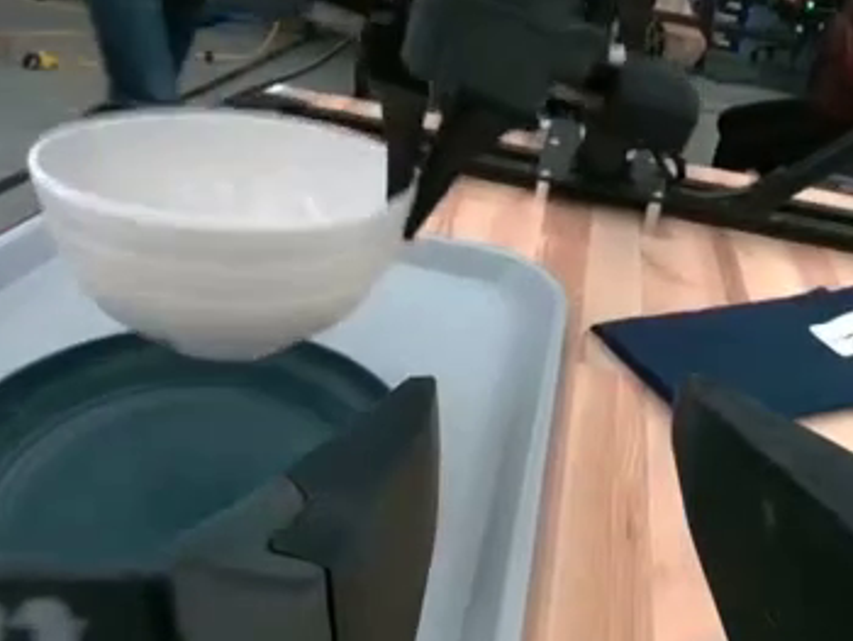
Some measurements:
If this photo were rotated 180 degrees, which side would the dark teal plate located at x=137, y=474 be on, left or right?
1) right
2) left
1)

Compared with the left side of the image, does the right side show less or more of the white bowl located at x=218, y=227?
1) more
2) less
2)

